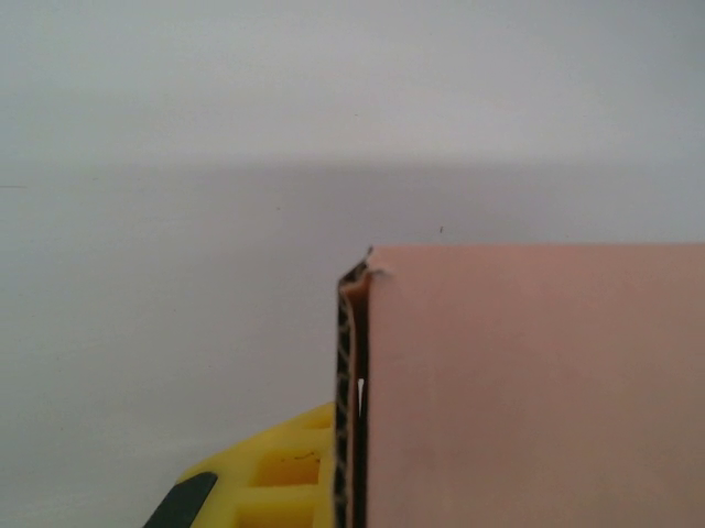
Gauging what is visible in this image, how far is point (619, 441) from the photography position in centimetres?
5.4

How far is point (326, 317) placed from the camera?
0.223m

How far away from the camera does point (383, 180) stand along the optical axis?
27.2 cm

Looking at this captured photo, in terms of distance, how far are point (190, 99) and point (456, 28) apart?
0.793 ft

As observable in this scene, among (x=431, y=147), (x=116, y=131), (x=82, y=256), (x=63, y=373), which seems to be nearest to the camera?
(x=63, y=373)

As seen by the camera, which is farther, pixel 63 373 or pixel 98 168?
pixel 98 168

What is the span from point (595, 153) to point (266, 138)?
264 millimetres

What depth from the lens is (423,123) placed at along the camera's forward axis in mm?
305

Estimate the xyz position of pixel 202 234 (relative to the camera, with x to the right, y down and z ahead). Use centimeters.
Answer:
(-7.6, -1.5, 22.3)

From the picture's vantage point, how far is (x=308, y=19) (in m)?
0.320

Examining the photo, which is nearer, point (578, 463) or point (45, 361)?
point (578, 463)

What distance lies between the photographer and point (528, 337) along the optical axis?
0.202ft

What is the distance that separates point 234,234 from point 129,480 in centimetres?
12.0

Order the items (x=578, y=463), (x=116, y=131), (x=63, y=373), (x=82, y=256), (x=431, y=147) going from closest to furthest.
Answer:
(x=578, y=463), (x=63, y=373), (x=82, y=256), (x=116, y=131), (x=431, y=147)

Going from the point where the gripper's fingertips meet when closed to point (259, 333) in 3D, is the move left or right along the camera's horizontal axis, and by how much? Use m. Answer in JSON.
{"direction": "left", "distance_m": 0.046}

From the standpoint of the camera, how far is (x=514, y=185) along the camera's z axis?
304mm

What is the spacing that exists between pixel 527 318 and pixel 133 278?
0.626ft

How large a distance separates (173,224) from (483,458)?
0.204 m

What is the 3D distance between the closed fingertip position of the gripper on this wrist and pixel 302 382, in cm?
11.7

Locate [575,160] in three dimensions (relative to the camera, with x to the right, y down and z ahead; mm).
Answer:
(177, -81, 336)

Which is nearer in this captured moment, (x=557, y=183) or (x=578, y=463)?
(x=578, y=463)

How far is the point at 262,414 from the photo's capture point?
0.638 feet

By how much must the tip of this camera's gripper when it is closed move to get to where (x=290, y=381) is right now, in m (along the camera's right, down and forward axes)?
(-0.030, 0.021, 0.111)

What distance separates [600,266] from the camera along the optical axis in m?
0.068

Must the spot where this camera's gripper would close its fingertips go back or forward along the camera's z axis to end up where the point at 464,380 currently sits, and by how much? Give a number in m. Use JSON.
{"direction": "back", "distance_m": 0.034}

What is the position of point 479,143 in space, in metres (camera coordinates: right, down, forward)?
(0.095, -0.088, 0.313)

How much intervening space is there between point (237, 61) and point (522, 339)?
11.08 inches
